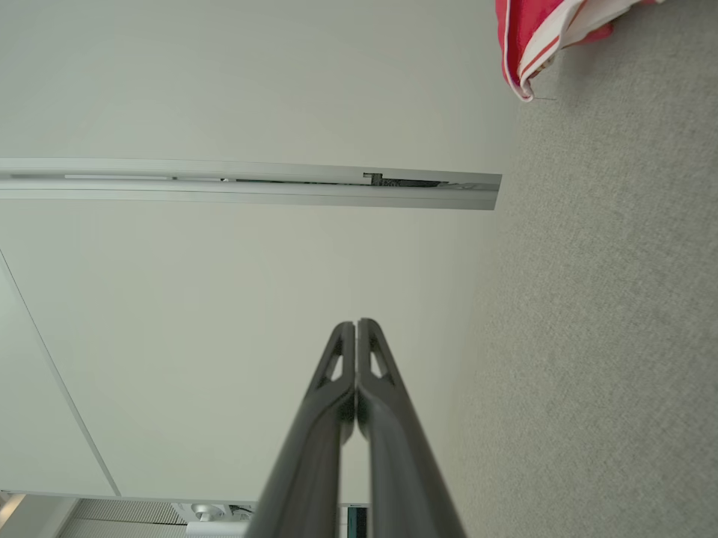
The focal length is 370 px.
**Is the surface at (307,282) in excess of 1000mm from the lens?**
No.

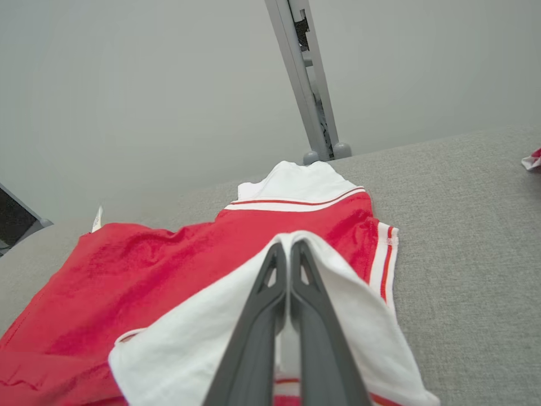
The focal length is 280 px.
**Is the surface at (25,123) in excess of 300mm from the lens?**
Yes.

